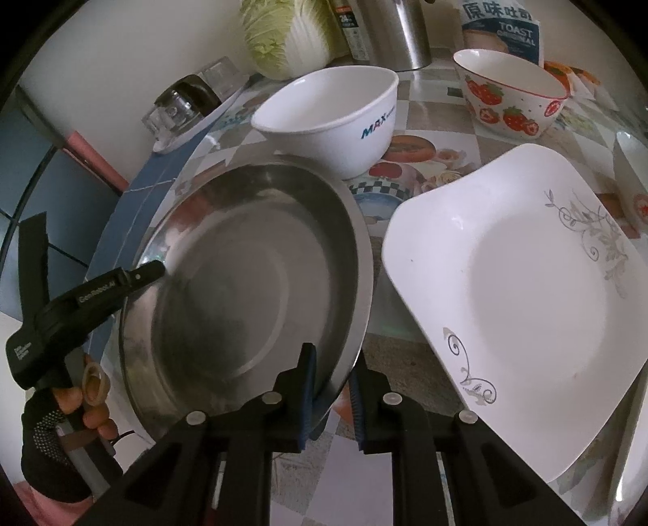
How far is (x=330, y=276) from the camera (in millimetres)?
155

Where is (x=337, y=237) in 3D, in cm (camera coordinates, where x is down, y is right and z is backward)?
(-3.0, 0.6, -15.4)

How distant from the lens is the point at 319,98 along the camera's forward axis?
0.618ft

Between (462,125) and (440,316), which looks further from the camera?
(462,125)

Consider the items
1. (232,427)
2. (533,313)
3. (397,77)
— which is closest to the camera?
(232,427)

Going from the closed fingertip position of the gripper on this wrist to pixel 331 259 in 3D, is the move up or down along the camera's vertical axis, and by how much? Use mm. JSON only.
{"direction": "up", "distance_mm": 53}

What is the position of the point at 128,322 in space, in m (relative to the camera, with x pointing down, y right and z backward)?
(0.035, -0.188, -0.177)

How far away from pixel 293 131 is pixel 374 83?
0.09 meters

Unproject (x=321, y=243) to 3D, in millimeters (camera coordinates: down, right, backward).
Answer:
(-28, -5, -165)

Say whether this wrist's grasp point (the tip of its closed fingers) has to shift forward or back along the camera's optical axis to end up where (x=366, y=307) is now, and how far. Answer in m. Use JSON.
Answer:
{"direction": "back", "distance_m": 0.019}

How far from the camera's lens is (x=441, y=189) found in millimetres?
123

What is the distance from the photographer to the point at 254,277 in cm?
17.6

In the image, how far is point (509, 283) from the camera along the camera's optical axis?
114mm

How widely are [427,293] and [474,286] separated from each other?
34mm

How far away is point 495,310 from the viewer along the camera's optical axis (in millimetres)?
113

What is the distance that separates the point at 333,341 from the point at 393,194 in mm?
111

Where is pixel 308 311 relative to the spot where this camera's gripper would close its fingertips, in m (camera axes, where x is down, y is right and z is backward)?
(-0.020, -0.013, -0.024)

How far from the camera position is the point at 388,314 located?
0.454 feet

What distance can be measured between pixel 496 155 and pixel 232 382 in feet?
0.88

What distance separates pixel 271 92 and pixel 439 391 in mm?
459

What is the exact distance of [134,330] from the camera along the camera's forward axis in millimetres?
178

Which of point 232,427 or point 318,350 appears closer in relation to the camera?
point 232,427

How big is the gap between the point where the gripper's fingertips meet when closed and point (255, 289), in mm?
76

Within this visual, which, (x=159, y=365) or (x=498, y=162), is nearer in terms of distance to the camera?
(x=498, y=162)

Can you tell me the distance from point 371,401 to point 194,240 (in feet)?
0.70

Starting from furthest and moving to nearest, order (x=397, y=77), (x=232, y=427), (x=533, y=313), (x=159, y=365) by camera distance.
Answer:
(x=159, y=365)
(x=397, y=77)
(x=533, y=313)
(x=232, y=427)

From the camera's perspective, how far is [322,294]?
15.4 cm
